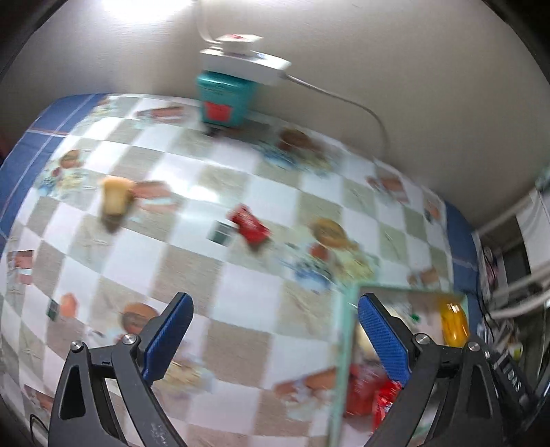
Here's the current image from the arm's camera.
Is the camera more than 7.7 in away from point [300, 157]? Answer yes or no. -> Yes.
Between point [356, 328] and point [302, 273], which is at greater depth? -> point [302, 273]
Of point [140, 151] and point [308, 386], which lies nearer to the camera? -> point [308, 386]
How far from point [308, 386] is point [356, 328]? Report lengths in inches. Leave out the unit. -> 3.3
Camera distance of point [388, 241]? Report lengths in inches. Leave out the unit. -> 11.4
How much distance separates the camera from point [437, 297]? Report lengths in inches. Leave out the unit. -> 10.2
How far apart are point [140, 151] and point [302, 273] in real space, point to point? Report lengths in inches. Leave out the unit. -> 11.1
